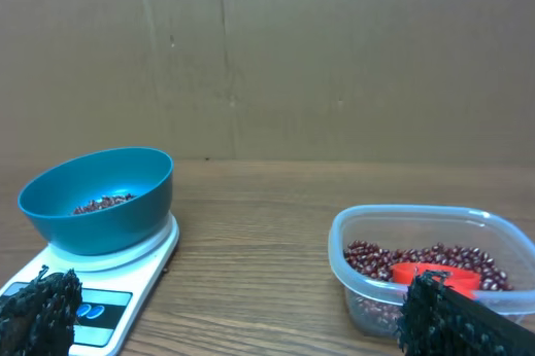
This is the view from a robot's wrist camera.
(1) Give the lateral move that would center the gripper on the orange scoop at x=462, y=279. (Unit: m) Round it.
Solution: The arm's lateral step to align the jaws with the orange scoop at x=462, y=279 is 0.18 m to the right.
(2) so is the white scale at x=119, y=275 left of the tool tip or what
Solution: Yes
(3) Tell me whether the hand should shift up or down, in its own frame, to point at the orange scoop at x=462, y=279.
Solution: In the gripper's own frame, pointing straight at the orange scoop at x=462, y=279 requires the gripper to move down.
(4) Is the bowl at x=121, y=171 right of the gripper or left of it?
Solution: For alignment with the bowl at x=121, y=171, the direction of travel is left.
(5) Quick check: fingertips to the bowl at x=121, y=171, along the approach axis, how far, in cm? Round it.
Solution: The forward offset of the bowl at x=121, y=171 from the gripper's fingertips along the tool axis is 34 cm.
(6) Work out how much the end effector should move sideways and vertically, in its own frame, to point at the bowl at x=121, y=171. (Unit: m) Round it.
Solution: Aligning the claw with the bowl at x=121, y=171 in gripper coordinates takes 0.17 m to the left and 0.12 m down.
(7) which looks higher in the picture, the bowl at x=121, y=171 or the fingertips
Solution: In the picture, the bowl at x=121, y=171 appears higher than the fingertips.
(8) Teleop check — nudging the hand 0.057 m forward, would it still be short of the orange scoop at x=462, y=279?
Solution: Yes
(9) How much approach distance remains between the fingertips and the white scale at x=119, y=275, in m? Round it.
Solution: Ignoring sideways offset, the white scale at x=119, y=275 is ahead of the fingertips along the tool axis by 0.20 m.
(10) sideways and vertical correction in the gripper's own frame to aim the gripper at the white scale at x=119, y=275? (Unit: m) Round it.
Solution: The alignment correction needed for the white scale at x=119, y=275 in the gripper frame is 0.13 m to the left and 0.17 m down.
